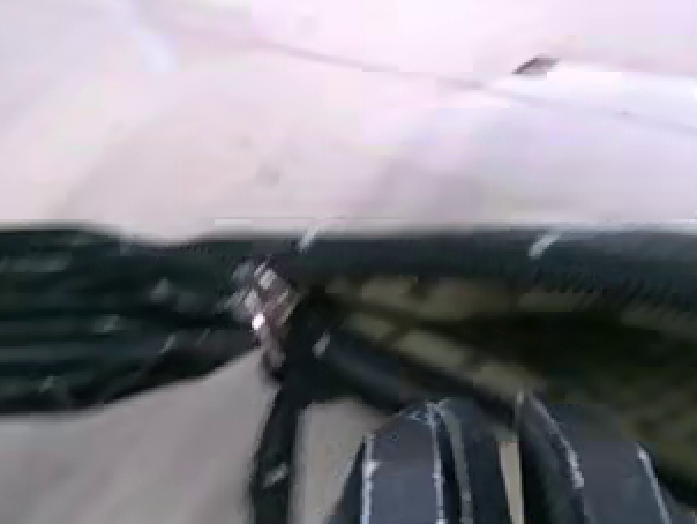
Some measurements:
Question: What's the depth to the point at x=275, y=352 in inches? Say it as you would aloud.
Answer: six inches

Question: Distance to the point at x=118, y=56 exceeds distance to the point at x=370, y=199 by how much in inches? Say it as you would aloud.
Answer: five inches

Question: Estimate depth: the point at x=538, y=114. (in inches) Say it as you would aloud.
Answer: eleven inches

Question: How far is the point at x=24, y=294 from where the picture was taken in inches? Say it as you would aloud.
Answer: seven inches

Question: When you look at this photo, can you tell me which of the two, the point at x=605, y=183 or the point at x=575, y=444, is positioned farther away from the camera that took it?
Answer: the point at x=605, y=183

